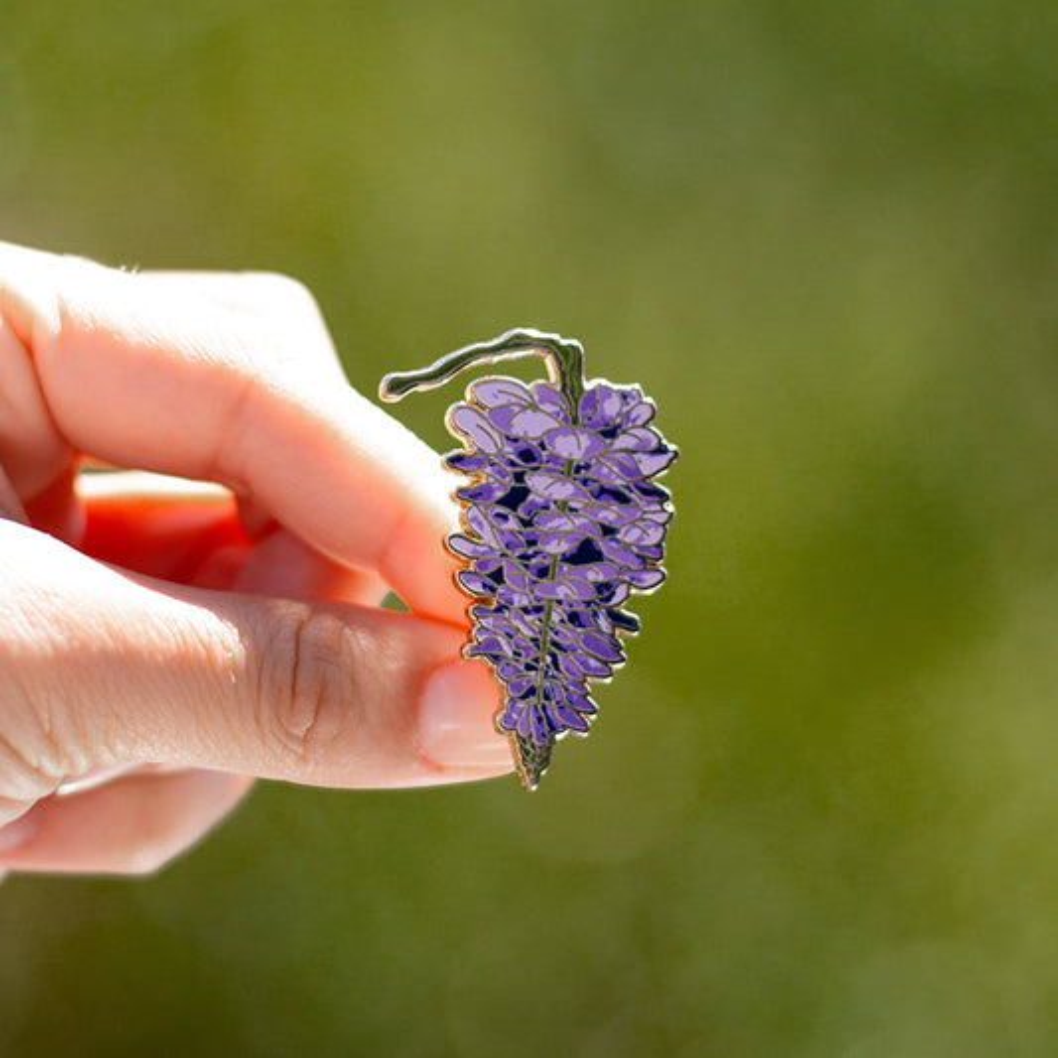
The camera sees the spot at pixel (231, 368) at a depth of 9 inches.
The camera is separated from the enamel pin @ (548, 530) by 9 inches.
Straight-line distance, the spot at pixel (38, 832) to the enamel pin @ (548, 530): 4 inches.
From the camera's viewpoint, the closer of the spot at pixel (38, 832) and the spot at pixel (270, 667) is the spot at pixel (270, 667).
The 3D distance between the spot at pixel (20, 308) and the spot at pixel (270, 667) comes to 2 inches.
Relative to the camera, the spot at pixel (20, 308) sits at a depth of 9 inches.
